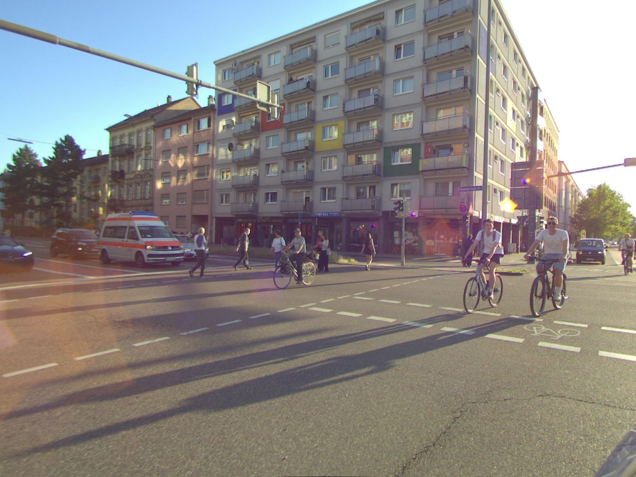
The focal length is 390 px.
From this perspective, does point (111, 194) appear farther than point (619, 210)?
No

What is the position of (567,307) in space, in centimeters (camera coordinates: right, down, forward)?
(511, 136, 796)

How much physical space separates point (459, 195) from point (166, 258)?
20384 millimetres

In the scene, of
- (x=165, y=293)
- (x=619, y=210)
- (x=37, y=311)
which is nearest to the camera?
(x=37, y=311)

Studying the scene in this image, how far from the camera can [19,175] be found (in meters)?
73.3

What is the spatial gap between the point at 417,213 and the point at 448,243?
7.30 m

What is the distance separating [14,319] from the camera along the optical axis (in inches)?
290

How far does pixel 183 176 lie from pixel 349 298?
46.6 meters

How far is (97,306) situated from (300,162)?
108 feet

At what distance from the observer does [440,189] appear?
30.9 m

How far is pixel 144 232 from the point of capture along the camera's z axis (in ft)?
62.6

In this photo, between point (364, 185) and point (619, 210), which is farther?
point (619, 210)

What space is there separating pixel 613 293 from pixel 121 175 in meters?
63.2

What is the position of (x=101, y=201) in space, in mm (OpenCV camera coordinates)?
(-34903, -5773, 64571)

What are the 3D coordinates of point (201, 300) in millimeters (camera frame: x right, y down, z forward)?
(-2624, 1342, 8986)

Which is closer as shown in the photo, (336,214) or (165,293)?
(165,293)

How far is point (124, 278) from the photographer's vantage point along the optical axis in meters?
13.4

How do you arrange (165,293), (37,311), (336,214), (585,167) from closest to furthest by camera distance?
(37,311) → (165,293) → (585,167) → (336,214)

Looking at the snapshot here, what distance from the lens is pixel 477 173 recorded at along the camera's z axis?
2897 cm

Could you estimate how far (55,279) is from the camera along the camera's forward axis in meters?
13.4

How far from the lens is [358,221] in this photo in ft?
143

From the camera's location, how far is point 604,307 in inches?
319

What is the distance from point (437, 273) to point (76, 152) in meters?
64.1
